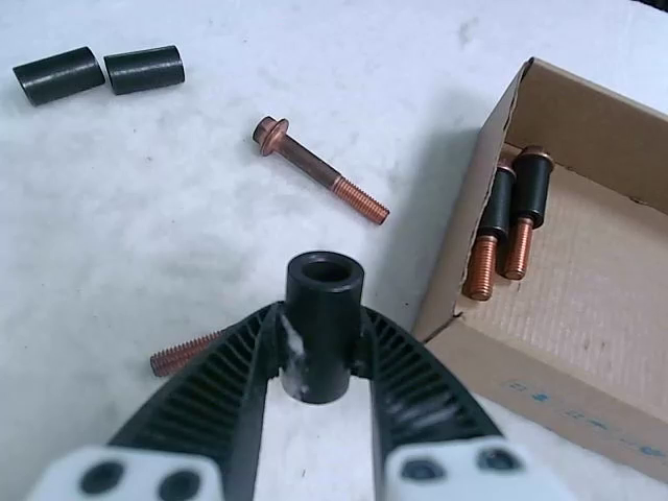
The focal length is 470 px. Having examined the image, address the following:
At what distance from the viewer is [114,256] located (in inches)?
7.68

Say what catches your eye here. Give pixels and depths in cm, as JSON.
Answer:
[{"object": "black sleeve", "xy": [325, 325], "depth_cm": 11.9}, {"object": "loose bolt", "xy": [310, 162], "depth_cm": 22.5}]

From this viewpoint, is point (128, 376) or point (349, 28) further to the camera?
point (349, 28)

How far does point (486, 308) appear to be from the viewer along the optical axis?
21.7 cm

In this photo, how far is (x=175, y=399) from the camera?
3.66 inches

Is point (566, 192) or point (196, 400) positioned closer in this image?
point (196, 400)

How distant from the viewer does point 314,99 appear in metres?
0.257

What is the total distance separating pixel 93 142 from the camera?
0.717 feet

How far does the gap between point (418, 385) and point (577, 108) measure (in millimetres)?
196

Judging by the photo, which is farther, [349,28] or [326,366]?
[349,28]

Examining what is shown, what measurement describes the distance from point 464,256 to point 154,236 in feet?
0.424

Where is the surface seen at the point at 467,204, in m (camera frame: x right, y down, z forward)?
(0.056, -0.021, 0.213)

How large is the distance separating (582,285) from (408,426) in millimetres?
180

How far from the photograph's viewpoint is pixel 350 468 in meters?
0.175

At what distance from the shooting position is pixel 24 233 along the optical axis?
19.3 centimetres

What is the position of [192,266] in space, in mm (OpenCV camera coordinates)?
(-64, 7, 199)

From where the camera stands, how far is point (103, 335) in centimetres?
18.0

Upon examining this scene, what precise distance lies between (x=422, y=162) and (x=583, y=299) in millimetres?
105
